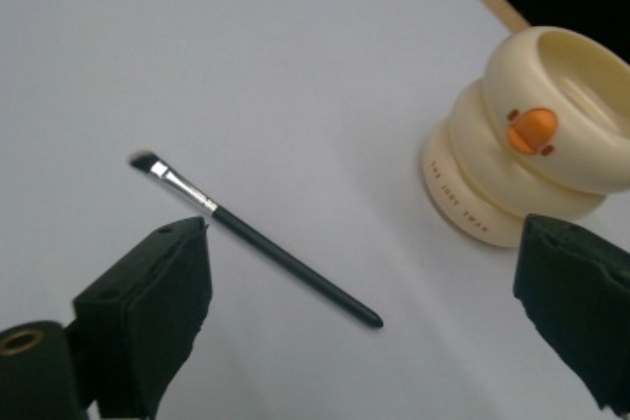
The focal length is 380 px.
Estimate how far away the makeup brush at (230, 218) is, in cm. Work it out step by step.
Actual size ≈ 15.7 cm
Edge pixels: (135, 154), (382, 322)
Size in pixels = √((382 − 135)² + (322 − 154)²) = 299 px
Distance from the camera = focal length × actual size / size in pixels = 380 × 15.7 / 299 = 20.0 cm
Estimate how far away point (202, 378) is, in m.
0.162
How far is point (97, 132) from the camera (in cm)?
20.0
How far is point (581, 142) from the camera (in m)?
0.169
